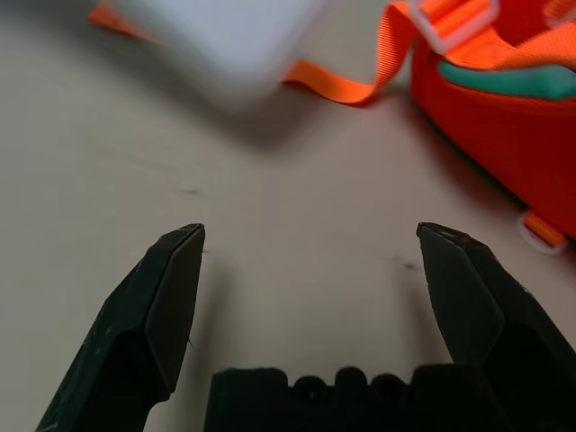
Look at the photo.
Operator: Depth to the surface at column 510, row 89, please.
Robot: Somewhere near 5.7 inches.
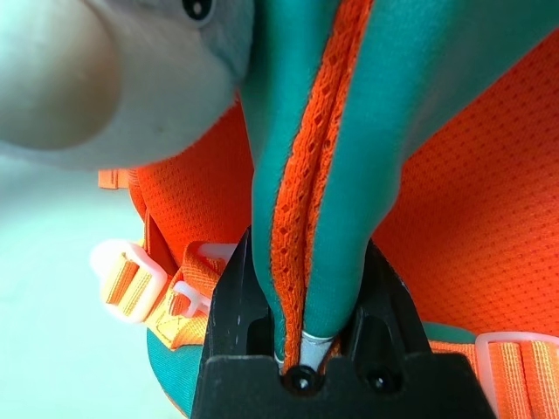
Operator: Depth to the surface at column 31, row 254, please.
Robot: Somewhere near 10.3 inches.
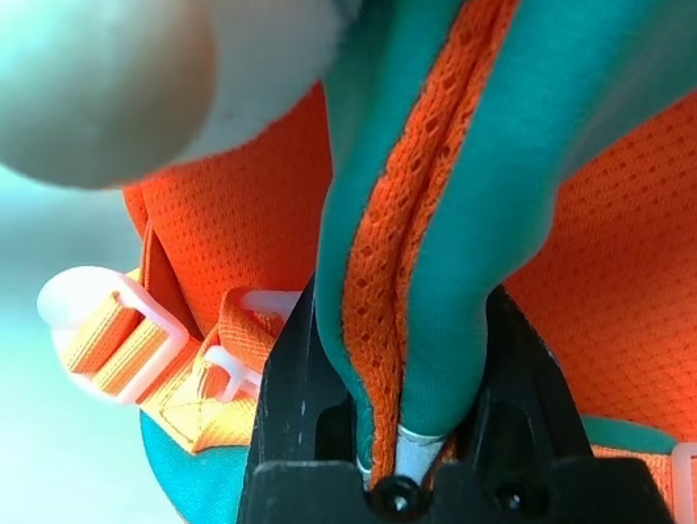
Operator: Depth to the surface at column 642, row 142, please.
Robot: Somewhere near 3.8 inches.
